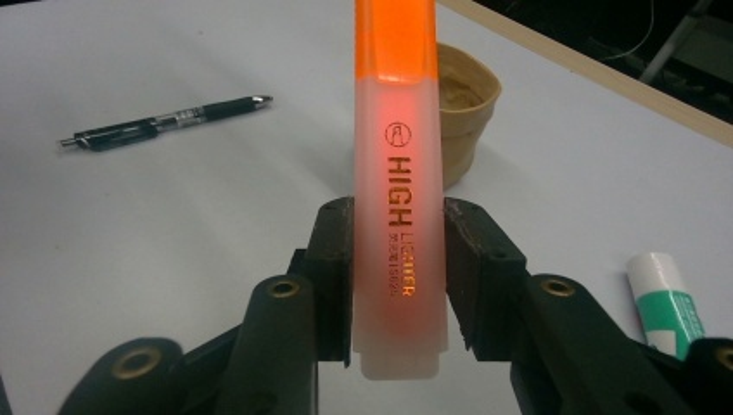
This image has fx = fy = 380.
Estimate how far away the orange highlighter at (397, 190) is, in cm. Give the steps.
True span ≈ 2.0 cm
Edges: (355, 190), (441, 190)
Span in pixels = 441 - 355 = 86 px
Depth = focal length · true span / span in pixels = 380 · 2.0 / 86 = 8.8 cm
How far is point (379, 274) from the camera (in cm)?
8.2
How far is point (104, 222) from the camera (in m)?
0.222
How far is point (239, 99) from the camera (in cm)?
29.4
